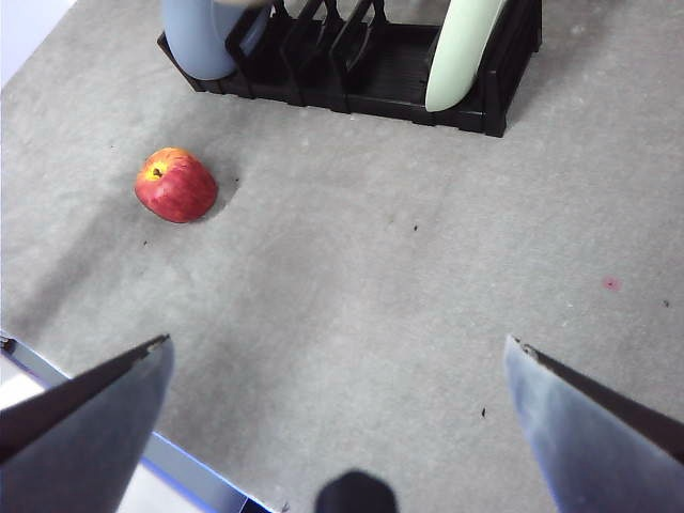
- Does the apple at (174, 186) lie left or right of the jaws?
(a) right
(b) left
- b
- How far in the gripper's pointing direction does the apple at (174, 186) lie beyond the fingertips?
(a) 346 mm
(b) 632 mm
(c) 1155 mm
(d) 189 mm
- a
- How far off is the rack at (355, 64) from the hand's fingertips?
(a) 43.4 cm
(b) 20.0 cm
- a
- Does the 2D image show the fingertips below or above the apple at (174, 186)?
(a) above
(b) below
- b
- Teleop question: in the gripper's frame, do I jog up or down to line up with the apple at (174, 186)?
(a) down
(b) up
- a
